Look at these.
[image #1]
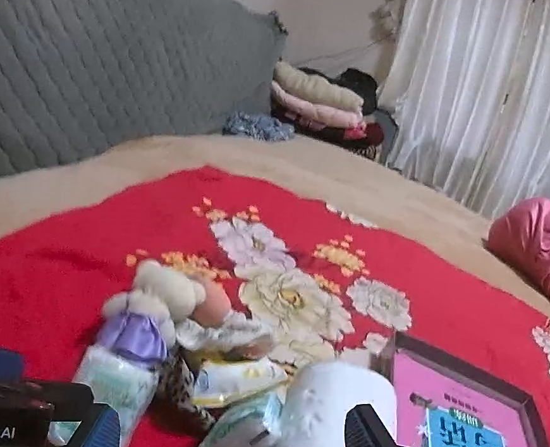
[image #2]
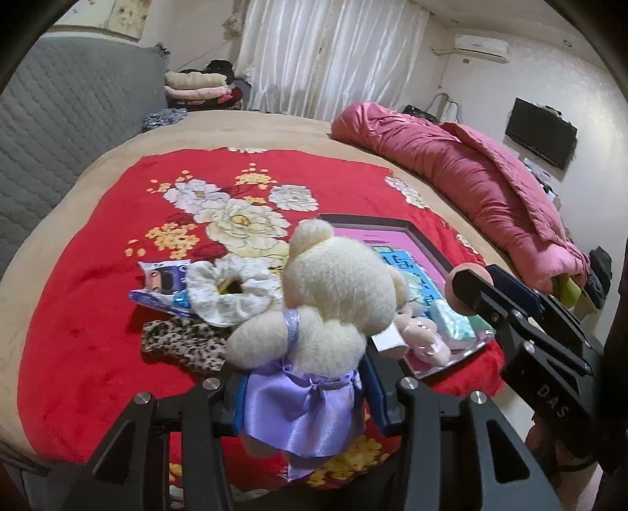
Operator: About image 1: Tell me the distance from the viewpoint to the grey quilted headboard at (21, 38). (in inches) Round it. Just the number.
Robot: 22
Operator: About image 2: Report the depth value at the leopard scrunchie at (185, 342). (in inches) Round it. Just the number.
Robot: 8
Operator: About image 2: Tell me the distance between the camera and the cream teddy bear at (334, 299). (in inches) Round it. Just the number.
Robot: 3
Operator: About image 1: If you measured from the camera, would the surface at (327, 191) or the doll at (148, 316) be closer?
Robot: doll at (148, 316)
